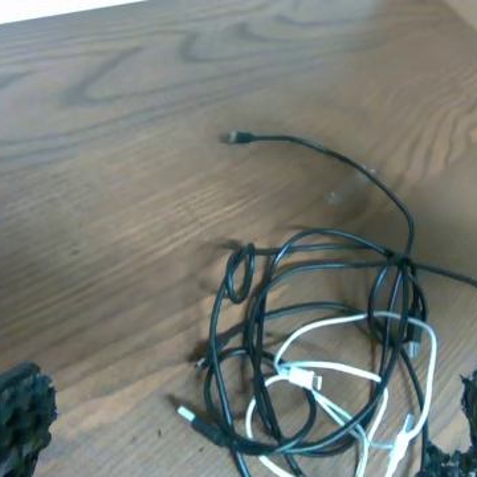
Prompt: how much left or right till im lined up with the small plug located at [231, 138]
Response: Left by 3.1 cm

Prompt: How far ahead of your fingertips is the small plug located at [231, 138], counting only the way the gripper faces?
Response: 34.9 cm

